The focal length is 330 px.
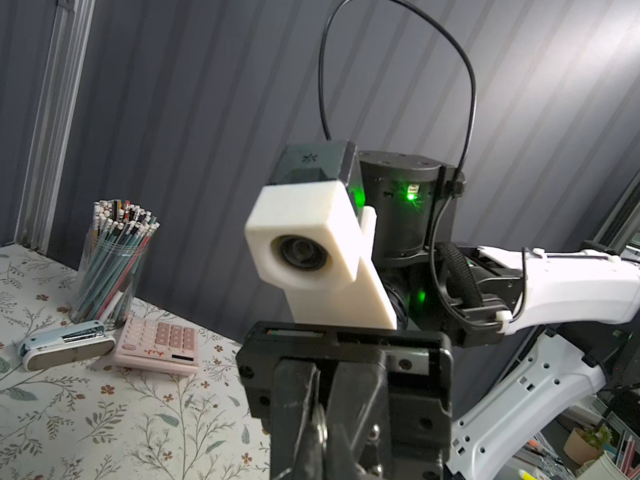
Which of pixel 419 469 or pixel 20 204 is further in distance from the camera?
pixel 20 204

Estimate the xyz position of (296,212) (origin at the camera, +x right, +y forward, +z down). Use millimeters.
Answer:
(-7, 107, -8)

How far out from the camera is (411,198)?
0.195 metres

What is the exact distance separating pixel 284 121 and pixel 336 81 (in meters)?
0.112

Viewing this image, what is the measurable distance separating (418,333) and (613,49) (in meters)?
0.683

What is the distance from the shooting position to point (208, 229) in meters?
0.663

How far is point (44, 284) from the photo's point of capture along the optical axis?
1.867ft

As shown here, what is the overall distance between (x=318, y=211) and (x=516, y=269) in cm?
23.6

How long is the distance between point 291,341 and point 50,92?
700mm

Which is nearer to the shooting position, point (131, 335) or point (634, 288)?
point (634, 288)

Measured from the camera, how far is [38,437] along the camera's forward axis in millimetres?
361

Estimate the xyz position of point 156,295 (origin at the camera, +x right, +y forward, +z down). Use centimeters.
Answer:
(-34.7, 70.2, 11.2)

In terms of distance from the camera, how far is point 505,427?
0.366m

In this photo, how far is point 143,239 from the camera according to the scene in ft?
1.687

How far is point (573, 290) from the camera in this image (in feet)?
0.955

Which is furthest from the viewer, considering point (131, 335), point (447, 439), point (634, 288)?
point (131, 335)

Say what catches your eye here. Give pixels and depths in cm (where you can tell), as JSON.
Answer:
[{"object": "keyring", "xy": [320, 426]}, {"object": "pink calculator", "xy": [158, 344], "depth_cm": 52.9}, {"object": "pencil cup", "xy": [115, 270], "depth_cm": 51.0}, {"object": "stapler", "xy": [66, 350], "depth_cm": 44.6}]

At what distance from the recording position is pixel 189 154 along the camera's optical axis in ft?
2.066
